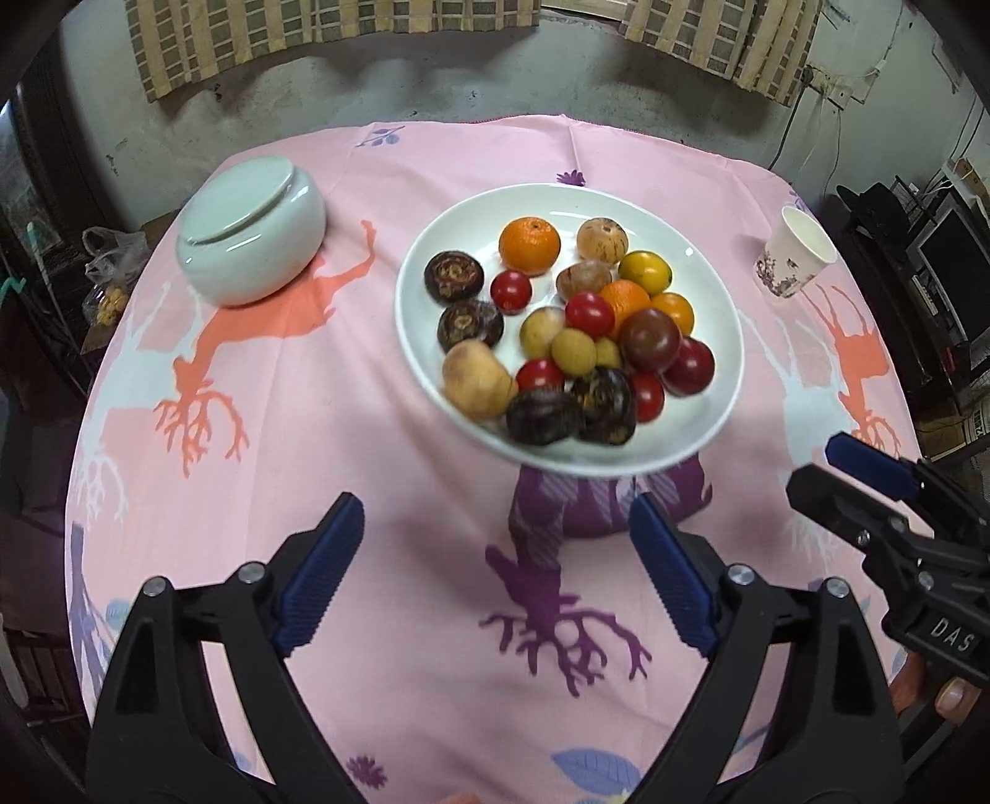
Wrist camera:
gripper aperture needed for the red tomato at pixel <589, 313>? 3.2 cm.
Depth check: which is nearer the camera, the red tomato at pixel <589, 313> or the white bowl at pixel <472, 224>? The red tomato.
